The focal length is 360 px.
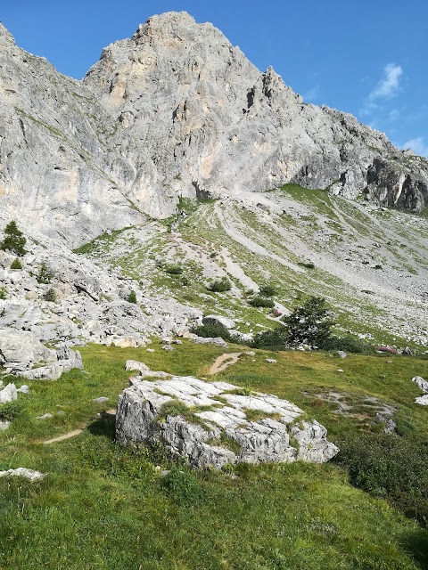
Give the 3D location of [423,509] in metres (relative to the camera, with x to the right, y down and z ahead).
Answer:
(6.84, 7.33, 11.84)

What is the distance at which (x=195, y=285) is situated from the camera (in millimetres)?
73062

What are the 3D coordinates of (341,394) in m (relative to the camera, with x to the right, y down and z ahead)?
(8.48, 7.24, 24.11)

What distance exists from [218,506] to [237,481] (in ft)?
5.43

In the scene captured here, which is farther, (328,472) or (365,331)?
(365,331)

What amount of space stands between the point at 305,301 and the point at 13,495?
219ft

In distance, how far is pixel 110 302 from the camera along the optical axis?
44156mm

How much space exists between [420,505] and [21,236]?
57007mm

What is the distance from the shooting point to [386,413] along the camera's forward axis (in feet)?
68.0

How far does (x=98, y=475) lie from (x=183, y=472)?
264cm

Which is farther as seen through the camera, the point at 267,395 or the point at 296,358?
the point at 296,358

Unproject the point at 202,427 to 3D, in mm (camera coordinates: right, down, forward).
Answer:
(-400, 5107, 13062)

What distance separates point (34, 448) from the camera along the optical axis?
43.1 ft

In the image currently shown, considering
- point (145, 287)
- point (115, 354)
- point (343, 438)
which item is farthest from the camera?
point (145, 287)

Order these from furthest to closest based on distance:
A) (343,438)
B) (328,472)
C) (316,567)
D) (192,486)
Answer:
(343,438) > (328,472) > (192,486) > (316,567)

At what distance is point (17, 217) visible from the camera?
7550 centimetres

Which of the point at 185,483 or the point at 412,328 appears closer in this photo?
the point at 185,483

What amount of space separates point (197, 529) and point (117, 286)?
4851 cm

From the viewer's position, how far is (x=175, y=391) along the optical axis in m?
15.8

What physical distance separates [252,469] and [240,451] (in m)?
0.70

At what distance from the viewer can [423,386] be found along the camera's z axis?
29125 millimetres

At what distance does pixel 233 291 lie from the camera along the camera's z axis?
72.2m

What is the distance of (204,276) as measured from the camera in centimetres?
7894
